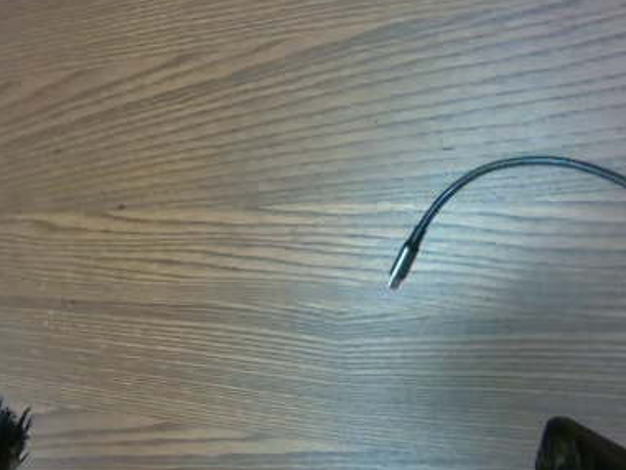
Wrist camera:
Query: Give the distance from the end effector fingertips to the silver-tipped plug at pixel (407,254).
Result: Approx. 26.7 cm.
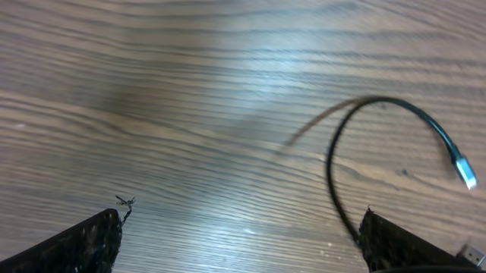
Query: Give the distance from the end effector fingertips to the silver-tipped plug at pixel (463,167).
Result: Approx. 24.5 cm.
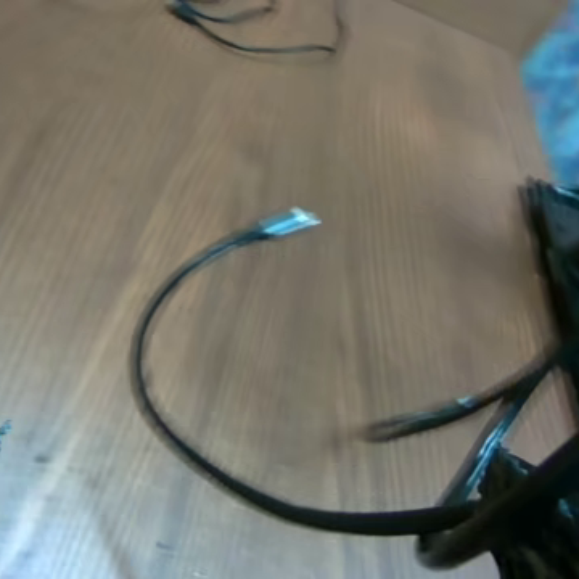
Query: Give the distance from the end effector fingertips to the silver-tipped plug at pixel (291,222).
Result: Approx. 37.2 cm.
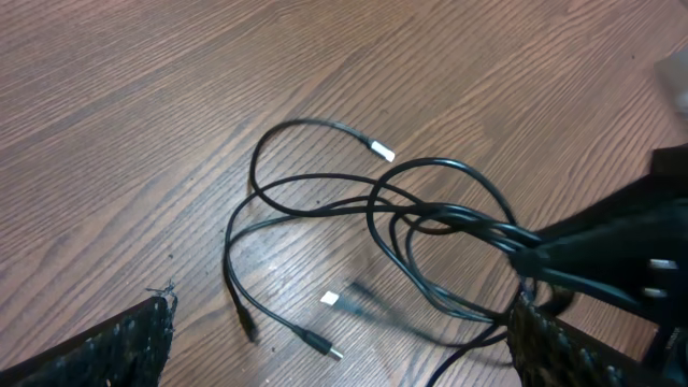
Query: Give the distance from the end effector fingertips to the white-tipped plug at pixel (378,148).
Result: Approx. 30.4 cm.
